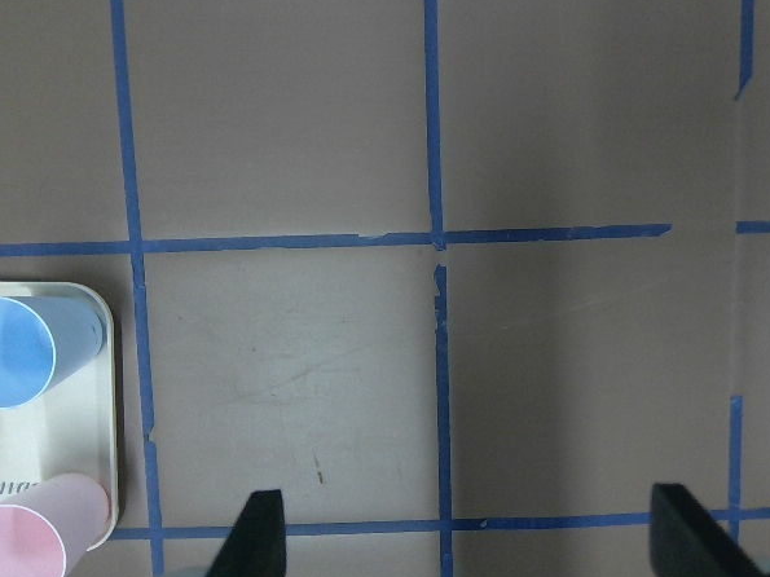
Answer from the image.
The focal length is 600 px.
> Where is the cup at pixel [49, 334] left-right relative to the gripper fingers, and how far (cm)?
left 25.8
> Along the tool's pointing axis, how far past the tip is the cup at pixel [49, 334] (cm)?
23.6
